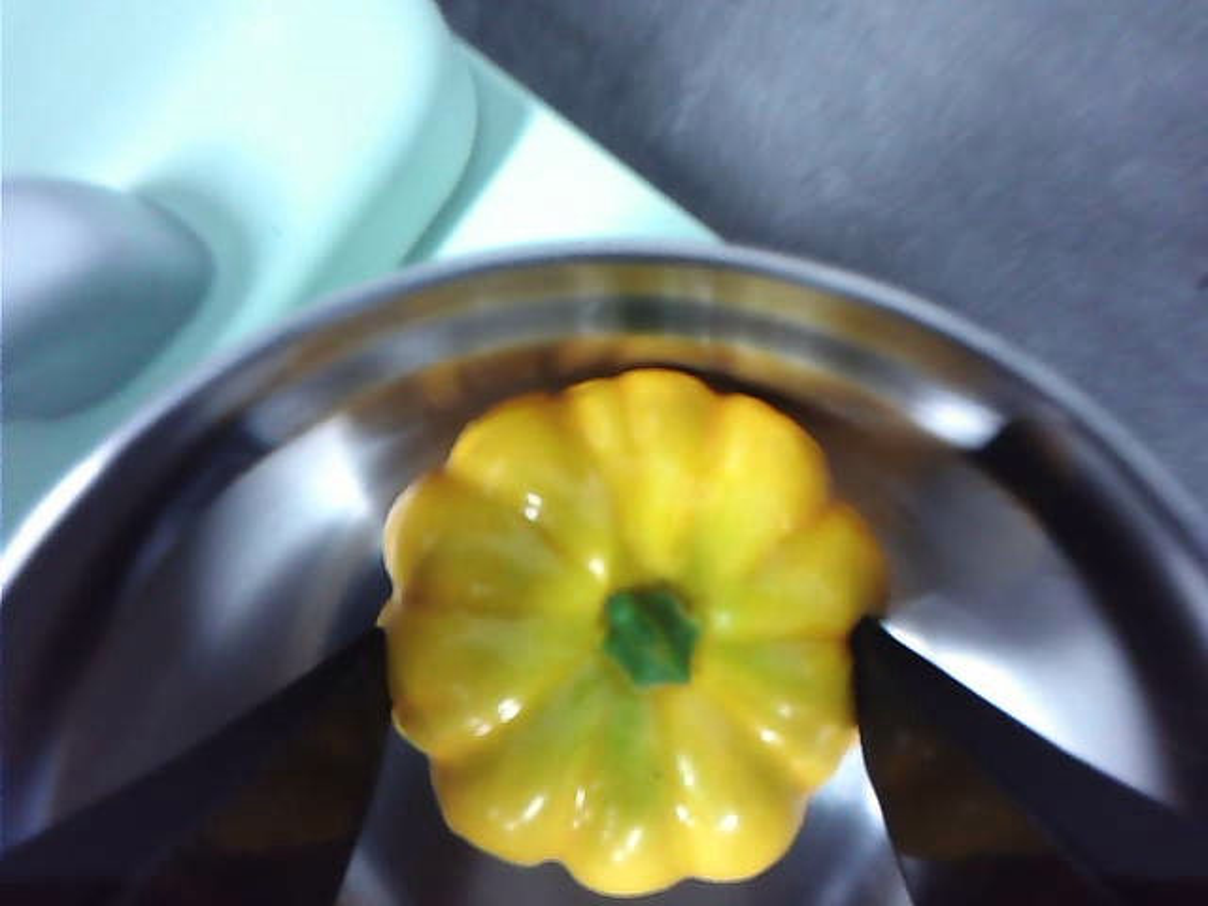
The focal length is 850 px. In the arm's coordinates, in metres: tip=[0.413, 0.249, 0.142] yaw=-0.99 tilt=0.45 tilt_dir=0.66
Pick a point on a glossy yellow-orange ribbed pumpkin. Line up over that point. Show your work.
Glossy yellow-orange ribbed pumpkin: pixel (631, 754)
Where the gripper would land: (625, 654)
Offset right in the picture ≈ 0.001 m
Offset up in the picture ≈ -0.013 m
Picture right, in the arm's axes = (cos(yaw), sin(yaw)) = (cos(-0.99), sin(-0.99)) = (0.549, -0.836)
Picture up, in the arm's axes = (-sin(yaw), cos(yaw)) = (0.836, 0.549)
Move = offset right × picture right + offset up × picture up = 0.001 × (0.549, -0.836) + (-0.013) × (0.836, 0.549) = (-0.010, -0.008) m
Goal = tip + move = (0.413, 0.249) + (-0.010, -0.008) = (0.403, 0.241) m
Length of the move = √((-0.010)² + (-0.008)²) = 0.013 m
Lined up already (within 0.02 m)? 0.013 < 0.02, so yes
